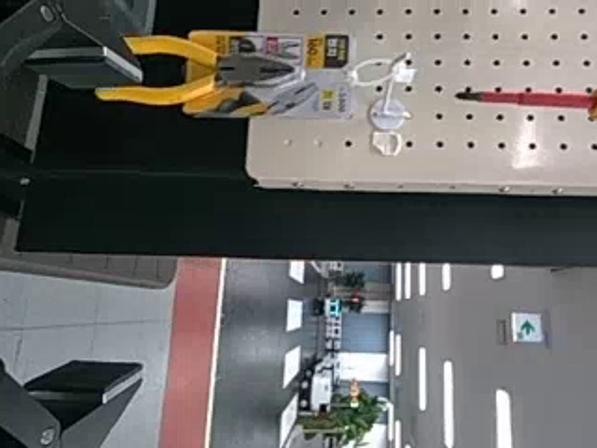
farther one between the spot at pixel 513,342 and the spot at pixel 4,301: The spot at pixel 513,342
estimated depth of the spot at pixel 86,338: 6.1 feet
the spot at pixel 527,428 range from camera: 9.9 feet
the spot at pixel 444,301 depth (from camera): 15.4 feet
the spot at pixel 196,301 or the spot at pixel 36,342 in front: The spot at pixel 36,342
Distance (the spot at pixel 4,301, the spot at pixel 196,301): 5.5 feet
